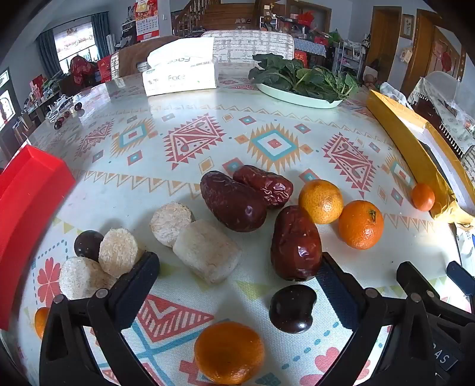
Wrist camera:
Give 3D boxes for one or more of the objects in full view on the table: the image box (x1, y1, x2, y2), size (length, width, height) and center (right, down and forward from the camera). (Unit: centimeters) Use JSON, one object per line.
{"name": "dark red date", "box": [271, 205, 322, 281], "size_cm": [4.3, 2.7, 2.8], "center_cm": [3.3, 3.2, 10.5]}
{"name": "dark red date", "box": [200, 171, 267, 232], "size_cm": [4.8, 2.5, 3.0], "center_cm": [-0.6, 1.1, 12.0]}

